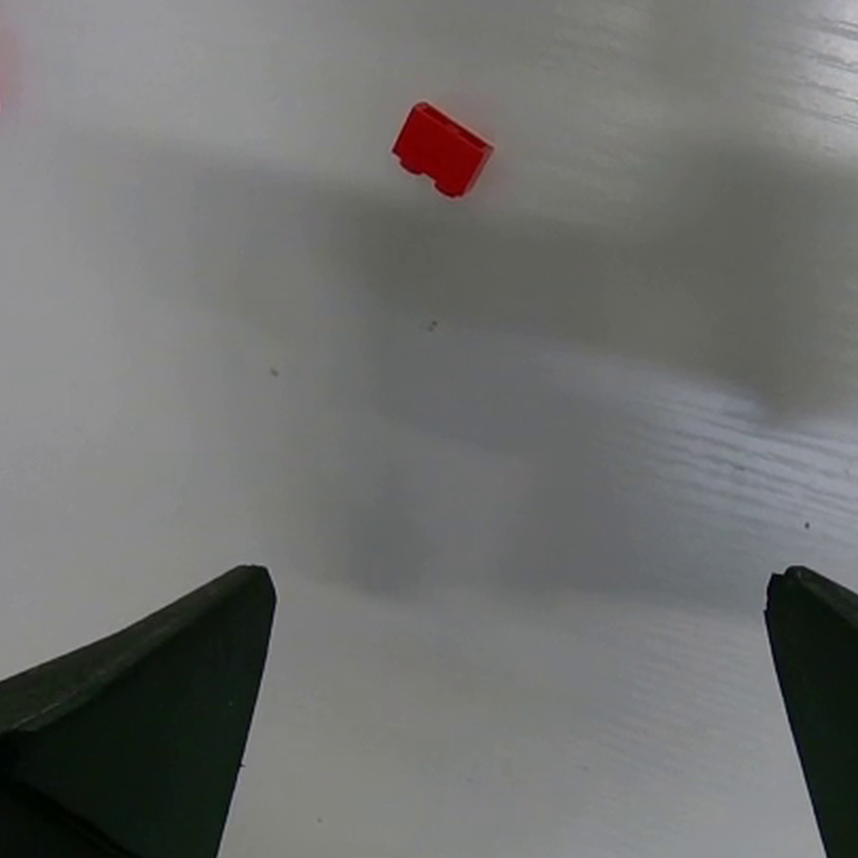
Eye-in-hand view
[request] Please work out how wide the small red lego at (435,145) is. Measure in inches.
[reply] Maybe 0.4 inches.
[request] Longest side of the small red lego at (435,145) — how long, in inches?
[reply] About 0.7 inches.
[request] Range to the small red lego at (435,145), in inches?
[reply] The small red lego at (435,145) sits about 6.2 inches away.
